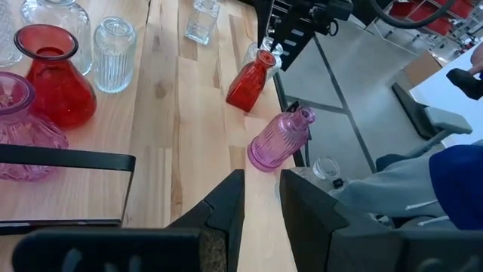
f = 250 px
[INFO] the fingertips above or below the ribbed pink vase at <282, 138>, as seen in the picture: below
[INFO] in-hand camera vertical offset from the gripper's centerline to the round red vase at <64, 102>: up by 0.5 centimeters
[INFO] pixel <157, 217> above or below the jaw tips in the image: below
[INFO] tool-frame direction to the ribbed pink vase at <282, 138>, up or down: down
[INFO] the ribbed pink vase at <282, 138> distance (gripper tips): 25.8 centimeters
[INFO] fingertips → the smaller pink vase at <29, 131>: 19.6 centimeters
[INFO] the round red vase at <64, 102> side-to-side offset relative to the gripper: left by 19.5 centimeters
